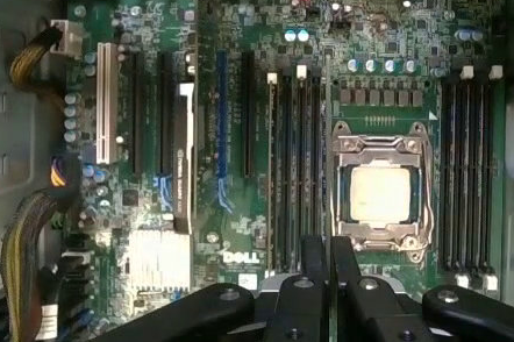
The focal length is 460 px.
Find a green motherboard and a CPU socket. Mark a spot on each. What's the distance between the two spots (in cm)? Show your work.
Green motherboard: at (241, 88), depth: about 33.2 cm
CPU socket: at (383, 172), depth: about 32.8 cm
Gap in the image plane: about 11.8 cm
Depth gap = 33.2 - 32.8 = 0.4 cm
Distance = sqrt(gap in the image plane^2 + depth gap^2) = sqrt(11.8^2 + 0.4^2) = 11.8 cm
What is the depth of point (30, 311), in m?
0.26
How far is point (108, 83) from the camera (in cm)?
32.2
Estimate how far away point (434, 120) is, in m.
0.33
